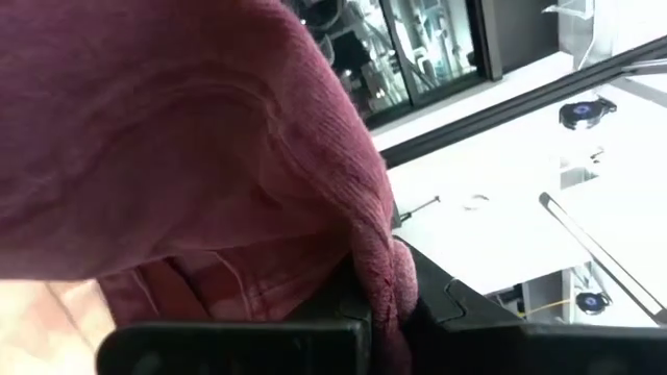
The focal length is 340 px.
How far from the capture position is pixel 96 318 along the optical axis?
13.71 inches

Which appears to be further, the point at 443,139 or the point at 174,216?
the point at 443,139

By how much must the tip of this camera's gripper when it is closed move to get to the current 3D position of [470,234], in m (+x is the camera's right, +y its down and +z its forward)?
(1.261, 0.403, 3.082)

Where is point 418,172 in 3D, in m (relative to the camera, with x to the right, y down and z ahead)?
(0.773, -0.171, 3.190)

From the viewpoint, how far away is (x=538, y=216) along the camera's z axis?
3.145m

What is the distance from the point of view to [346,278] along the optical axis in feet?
0.242

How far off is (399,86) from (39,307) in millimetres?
3390

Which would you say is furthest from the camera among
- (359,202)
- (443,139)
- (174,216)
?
(443,139)

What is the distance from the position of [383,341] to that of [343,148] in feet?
0.160

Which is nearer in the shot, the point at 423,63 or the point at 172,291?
the point at 172,291

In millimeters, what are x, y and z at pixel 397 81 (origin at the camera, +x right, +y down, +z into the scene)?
(607, -1083, 3353)

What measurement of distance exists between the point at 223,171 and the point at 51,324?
0.298m

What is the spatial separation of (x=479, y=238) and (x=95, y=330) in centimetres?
328.5

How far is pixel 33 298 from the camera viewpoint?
299 mm

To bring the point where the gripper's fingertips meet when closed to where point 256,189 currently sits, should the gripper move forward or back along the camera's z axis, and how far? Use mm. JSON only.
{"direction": "forward", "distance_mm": 29}

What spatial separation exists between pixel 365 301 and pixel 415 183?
3.219 metres

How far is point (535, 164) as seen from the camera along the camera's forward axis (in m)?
3.117

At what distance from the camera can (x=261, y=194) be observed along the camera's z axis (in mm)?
139

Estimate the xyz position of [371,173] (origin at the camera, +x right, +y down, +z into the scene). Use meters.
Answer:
(0.010, -0.005, 0.094)

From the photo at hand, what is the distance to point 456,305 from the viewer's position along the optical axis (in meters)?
0.062

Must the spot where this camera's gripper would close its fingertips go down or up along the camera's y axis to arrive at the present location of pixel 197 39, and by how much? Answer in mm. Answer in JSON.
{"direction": "up", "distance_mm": 73}

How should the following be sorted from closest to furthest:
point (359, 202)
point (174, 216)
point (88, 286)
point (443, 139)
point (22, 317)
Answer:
point (359, 202) < point (174, 216) < point (22, 317) < point (88, 286) < point (443, 139)

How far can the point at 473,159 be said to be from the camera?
315.4 centimetres

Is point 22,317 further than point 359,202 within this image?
Yes

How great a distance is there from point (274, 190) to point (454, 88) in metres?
3.573

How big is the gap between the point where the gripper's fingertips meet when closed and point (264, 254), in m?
0.053

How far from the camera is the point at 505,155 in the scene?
10.286 feet
